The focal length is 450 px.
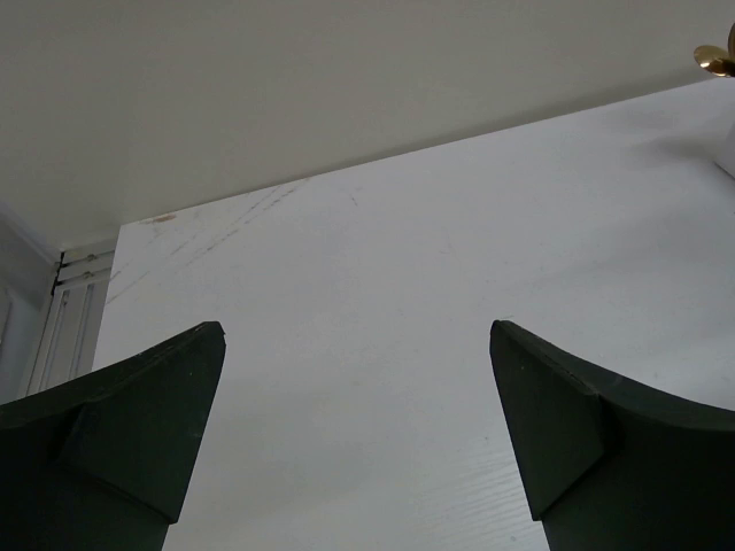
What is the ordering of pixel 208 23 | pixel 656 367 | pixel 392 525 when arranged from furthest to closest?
pixel 208 23 > pixel 656 367 > pixel 392 525

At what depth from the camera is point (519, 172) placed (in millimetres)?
527

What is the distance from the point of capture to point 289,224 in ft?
1.727

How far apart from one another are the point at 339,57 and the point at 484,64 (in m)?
0.173

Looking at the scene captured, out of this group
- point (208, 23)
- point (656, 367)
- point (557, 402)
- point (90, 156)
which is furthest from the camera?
point (90, 156)

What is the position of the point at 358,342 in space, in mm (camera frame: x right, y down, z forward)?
(-11, 56, 413)

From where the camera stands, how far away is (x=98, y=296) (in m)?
0.519

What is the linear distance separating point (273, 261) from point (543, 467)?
42.0cm

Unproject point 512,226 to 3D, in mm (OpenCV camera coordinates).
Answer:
(151, -59, 477)

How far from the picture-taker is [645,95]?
1.928 feet

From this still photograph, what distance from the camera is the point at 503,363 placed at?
0.135 meters

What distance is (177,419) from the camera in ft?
0.382

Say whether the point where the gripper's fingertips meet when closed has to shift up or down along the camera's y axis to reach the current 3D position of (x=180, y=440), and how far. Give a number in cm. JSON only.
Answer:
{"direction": "down", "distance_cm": 2.6}

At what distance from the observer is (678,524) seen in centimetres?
6.3

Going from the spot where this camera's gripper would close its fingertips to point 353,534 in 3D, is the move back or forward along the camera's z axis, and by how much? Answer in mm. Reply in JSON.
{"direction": "forward", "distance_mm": 166}

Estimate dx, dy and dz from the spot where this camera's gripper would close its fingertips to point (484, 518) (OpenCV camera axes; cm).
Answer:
(8.5, 14.8, 16.1)

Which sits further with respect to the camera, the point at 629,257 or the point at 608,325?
the point at 629,257

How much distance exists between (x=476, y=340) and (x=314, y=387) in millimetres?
148

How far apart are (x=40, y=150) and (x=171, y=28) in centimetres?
20.0

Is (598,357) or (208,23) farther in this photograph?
(208,23)

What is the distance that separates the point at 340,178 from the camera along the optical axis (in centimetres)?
56.5

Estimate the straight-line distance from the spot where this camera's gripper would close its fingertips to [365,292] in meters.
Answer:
0.300

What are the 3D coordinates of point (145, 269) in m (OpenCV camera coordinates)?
(-0.259, -0.015, 0.512)

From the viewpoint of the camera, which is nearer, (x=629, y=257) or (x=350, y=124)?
(x=629, y=257)

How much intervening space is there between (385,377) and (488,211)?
22.5 cm

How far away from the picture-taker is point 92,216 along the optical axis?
54.8cm

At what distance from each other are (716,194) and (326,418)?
0.459m
